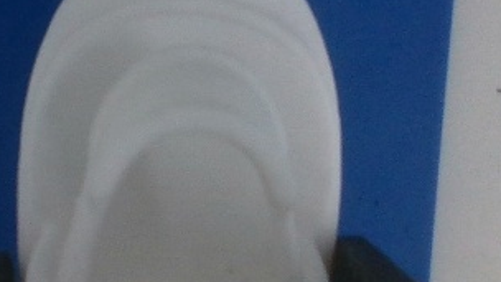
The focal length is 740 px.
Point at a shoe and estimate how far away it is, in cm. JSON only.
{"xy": [180, 159], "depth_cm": 11.3}
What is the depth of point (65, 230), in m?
0.12
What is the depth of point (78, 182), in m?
0.12
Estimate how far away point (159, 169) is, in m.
0.11
